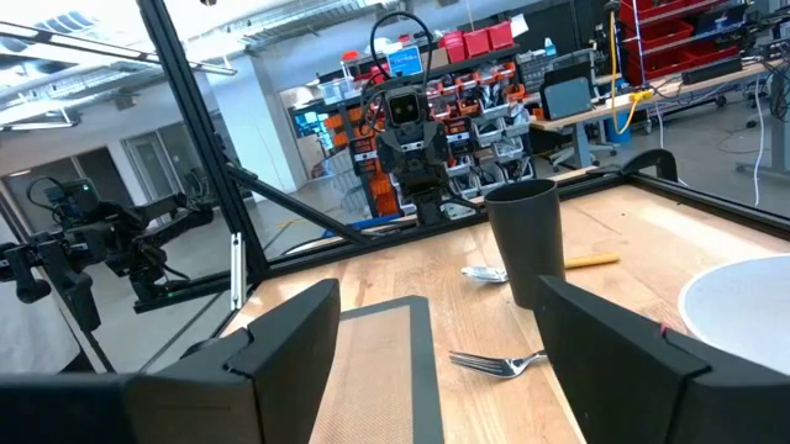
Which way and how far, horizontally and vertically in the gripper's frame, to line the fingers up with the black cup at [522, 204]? 11.4 centimetres to the right / 6.4 centimetres down.
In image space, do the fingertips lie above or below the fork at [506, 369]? Above.
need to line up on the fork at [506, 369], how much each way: 8.9 centimetres to the right / 19.2 centimetres down.
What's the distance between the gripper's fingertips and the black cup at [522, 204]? 31.0 centimetres.
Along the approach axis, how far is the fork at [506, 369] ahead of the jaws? 19.5 centimetres.
